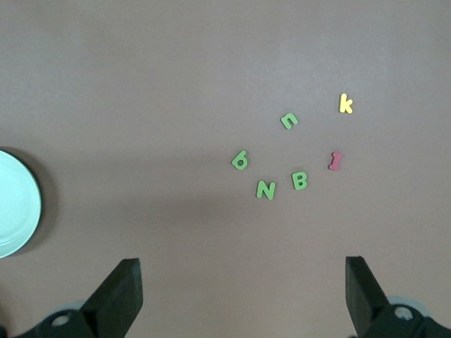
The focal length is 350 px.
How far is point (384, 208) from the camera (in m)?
0.642
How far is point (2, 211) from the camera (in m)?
0.607
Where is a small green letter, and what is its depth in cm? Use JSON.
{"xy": [240, 162], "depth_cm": 62.2}
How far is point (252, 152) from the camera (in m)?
0.625
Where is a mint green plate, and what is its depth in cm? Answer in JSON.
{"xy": [8, 191], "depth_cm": 60.6}
